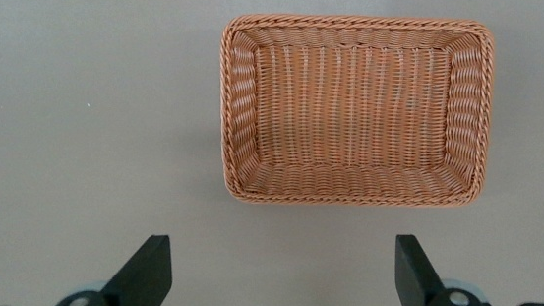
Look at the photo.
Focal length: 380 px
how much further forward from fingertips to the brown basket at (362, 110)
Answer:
0.381 m
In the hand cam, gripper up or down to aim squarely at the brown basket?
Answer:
up
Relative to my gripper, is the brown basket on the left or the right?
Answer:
right
